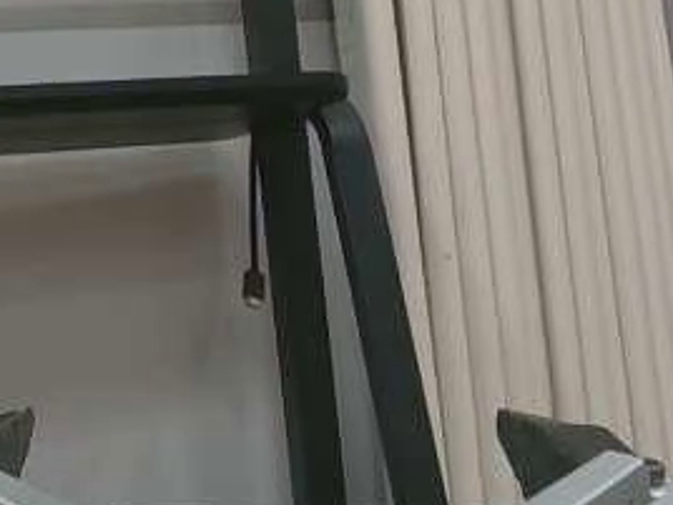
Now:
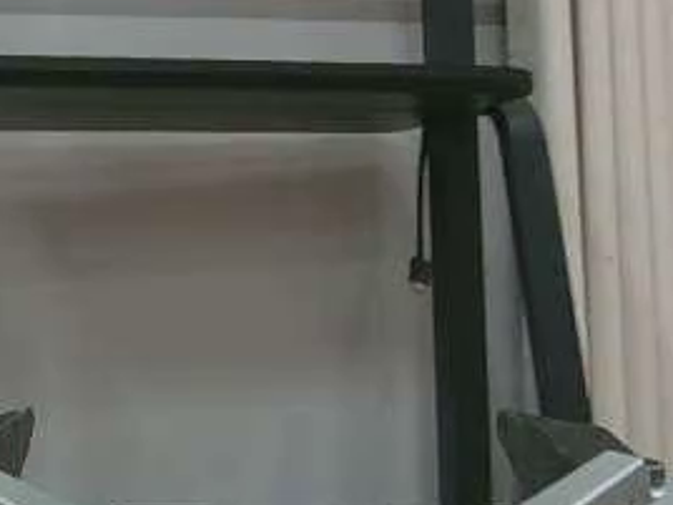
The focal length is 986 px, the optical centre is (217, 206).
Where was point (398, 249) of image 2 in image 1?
[233, 264]
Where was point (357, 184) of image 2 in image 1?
[191, 196]
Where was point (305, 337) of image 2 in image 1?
[146, 360]
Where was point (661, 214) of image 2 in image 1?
[497, 207]
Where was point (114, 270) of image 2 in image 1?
out of view
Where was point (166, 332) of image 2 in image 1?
out of view
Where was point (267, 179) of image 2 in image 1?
[95, 198]
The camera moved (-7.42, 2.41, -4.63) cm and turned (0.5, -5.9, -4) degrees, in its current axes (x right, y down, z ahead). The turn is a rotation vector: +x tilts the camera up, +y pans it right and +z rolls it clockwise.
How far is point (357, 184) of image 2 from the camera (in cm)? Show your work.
Same point in image 1: (191, 196)
Lens distortion: small
With the camera's turn undone = (191, 196) rotated by (-0.5, 5.9, 4) degrees = (293, 206)
Disparity in x = 293 - 357 = -64 px
Pixels from centre = 293 - 217 = 76 px
Depth = (focal length × move right - pixels from centre × move ahead) / disparity = (986 × (-7.42) - 76 × (-4.63)) / (-64) = (-7316.12 - (-351.88)) / (-64) = -6964.24 / (-64) = 108.8 cm
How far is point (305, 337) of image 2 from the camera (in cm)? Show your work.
Same point in image 1: (146, 360)
Lens distortion: small
With the camera's turn undone = (146, 360) rotated by (-0.5, 5.9, 4) degrees = (237, 367)
Disparity in x = 237 - 305 = -68 px
Pixels from centre = 237 - 217 = 20 px
Depth = (focal length × move right - pixels from centre × move ahead) / disparity = (986 × (-7.42) - 20 × (-4.63)) / (-68) = (-7316.12 - (-92.6)) / (-68) = -7223.52 / (-68) = 106.2 cm
